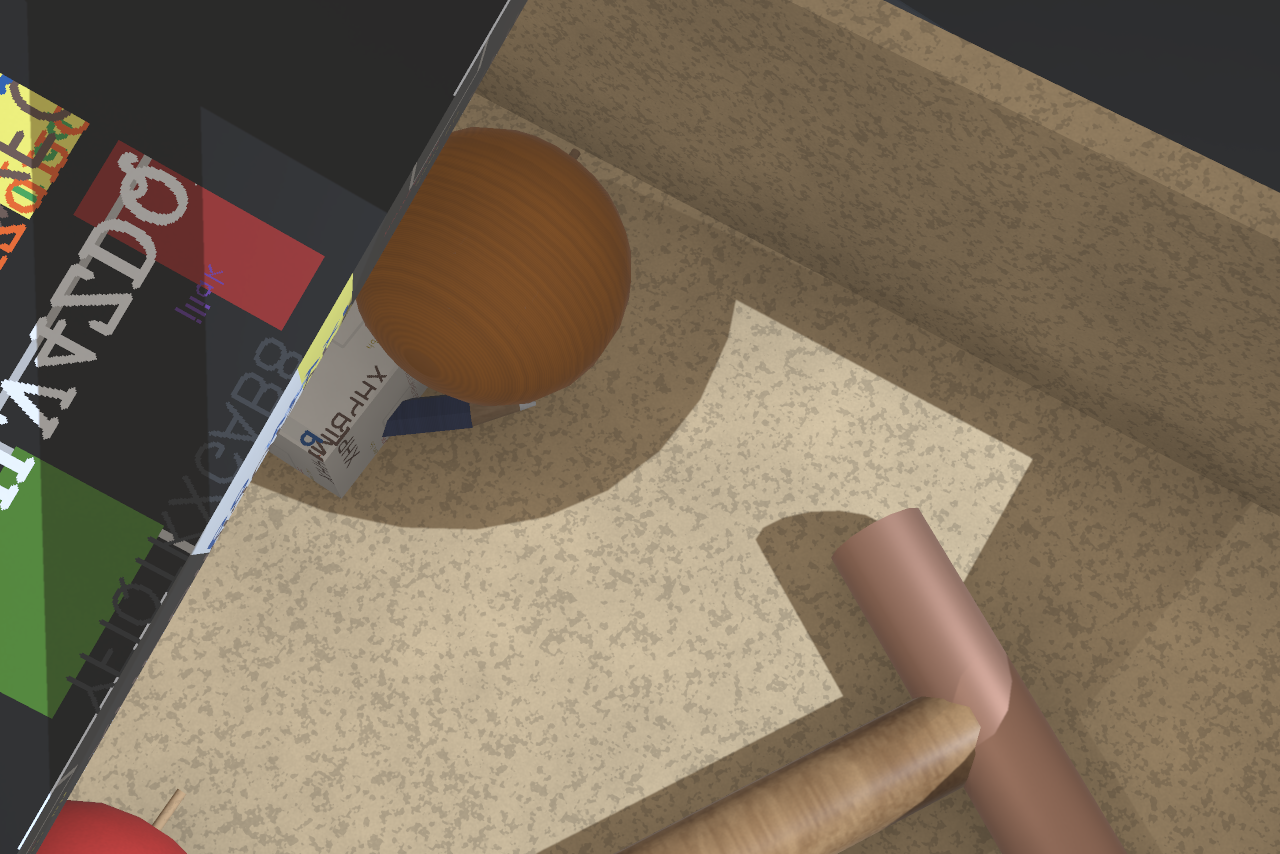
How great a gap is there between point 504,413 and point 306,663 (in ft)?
0.283

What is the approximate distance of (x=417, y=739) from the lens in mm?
454

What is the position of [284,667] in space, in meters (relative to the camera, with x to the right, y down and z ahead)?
(-0.094, 0.064, 0.462)

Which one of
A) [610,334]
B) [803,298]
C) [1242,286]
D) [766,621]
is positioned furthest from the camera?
[803,298]

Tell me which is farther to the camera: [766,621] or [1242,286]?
[766,621]

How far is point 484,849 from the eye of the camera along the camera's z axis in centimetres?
44.3

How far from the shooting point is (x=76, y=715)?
1.068 ft

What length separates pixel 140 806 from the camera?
448 millimetres

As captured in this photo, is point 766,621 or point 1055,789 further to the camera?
point 766,621

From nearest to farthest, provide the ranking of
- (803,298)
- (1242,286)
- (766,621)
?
(1242,286) < (766,621) < (803,298)

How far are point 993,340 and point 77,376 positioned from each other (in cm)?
25.5

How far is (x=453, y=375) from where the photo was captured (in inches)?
16.74

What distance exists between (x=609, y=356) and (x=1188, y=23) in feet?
4.150

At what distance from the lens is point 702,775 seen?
45.0 cm

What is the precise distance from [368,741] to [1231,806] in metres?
0.223

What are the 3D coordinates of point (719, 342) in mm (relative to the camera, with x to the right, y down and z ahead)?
(23, -24, 497)

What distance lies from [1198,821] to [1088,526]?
0.082 meters

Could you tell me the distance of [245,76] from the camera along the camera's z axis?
33.8 cm

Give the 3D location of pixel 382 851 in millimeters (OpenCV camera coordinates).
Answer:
(-66, 108, 443)

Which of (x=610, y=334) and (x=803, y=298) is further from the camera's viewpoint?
(x=803, y=298)

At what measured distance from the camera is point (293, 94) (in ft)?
1.113

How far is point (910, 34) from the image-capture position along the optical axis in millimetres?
396

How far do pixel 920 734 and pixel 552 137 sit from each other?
0.211m
